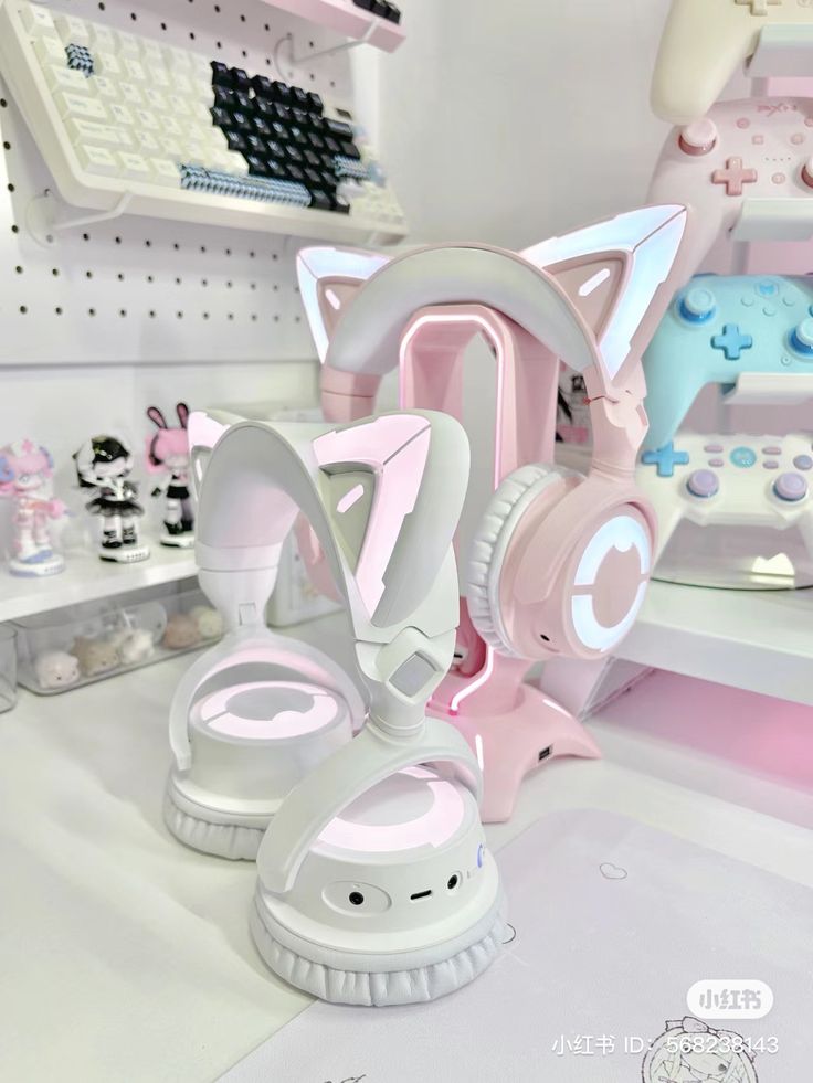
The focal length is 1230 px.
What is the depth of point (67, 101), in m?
0.61
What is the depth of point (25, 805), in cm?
54.5
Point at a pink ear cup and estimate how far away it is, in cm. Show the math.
Location: (562, 564)
Opposite edges: (523, 657), (600, 478)
Apparent size = sqrt((600 - 523)**2 + (657 - 478)**2) = 195 px
Physical size ~ 8.3 cm
Depth = focal length * physical size / apparent size = 1230 * 8.3 / 195 = 52.4 cm
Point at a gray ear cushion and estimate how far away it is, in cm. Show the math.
Location: (378, 979)
Opposite edges: (265, 962), (486, 968)
Apparent size = sqrt((486 - 265)**2 + (968 - 962)**2) = 221 px
Physical size ~ 7.8 cm
Depth = focal length * physical size / apparent size = 1230 * 7.8 / 221 = 43.4 cm
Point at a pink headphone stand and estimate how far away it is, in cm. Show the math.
Location: (519, 442)
Opposite edges: (475, 305), (510, 813)
Apparent size = sqrt((510 - 475)**2 + (813 - 305)**2) = 509 px
Physical size ~ 23.4 cm
Depth = focal length * physical size / apparent size = 1230 * 23.4 / 509 = 56.5 cm
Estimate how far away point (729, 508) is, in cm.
61.9
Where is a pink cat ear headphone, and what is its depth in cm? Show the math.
Location: (530, 325)
Opposite edges: (464, 245), (606, 653)
Apparent size = sqrt((606 - 464)**2 + (653 - 245)**2) = 432 px
Physical size ~ 18.6 cm
Depth = focal length * physical size / apparent size = 1230 * 18.6 / 432 = 53.0 cm
